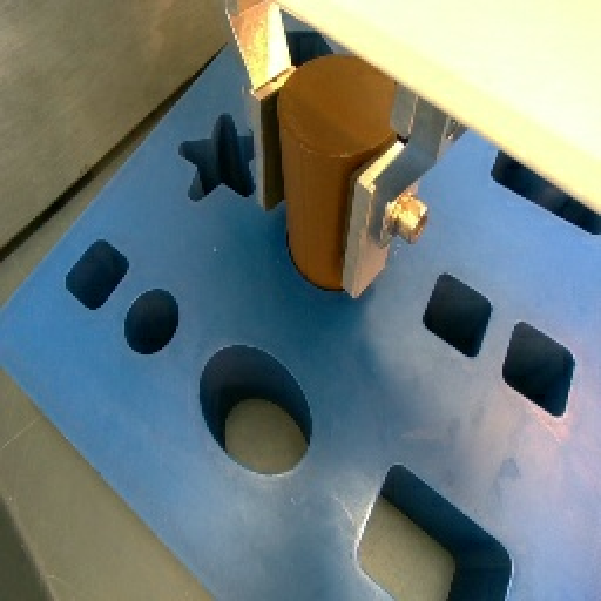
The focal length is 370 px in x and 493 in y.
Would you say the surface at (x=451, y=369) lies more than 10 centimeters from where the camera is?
Yes.
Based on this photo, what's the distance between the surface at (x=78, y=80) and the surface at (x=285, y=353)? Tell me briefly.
The distance is about 21.4 centimeters.
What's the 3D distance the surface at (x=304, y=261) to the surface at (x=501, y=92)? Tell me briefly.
9.9 centimeters
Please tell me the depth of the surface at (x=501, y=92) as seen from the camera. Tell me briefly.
Around 6.2 centimeters.
